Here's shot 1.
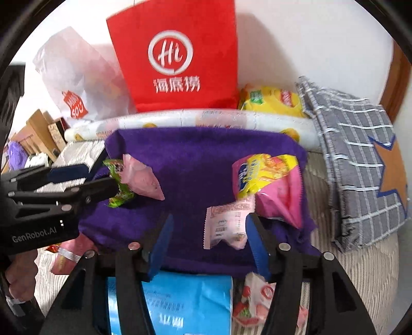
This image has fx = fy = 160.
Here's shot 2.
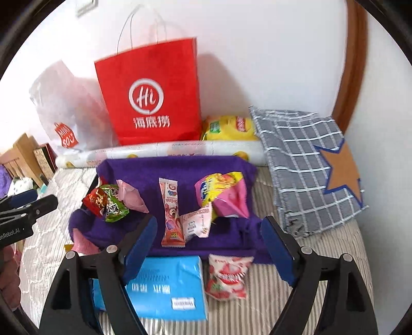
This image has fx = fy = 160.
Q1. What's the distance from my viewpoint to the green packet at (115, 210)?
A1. 9.4 inches

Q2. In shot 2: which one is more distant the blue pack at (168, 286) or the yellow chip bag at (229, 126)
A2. The yellow chip bag

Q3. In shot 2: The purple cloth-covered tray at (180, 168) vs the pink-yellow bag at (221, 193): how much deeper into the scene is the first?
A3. 4.2 inches

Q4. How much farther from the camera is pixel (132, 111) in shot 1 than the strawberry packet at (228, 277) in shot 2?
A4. 6.3 inches

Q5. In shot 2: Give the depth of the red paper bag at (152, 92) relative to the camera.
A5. 11.2 inches

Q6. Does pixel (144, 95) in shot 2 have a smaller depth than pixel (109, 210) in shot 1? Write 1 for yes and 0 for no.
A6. 0

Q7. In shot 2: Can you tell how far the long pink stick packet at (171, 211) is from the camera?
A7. 9.9 inches

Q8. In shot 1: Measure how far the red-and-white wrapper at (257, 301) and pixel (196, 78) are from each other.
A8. 12.1 inches

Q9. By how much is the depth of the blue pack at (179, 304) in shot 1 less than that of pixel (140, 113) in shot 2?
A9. 9.0 inches

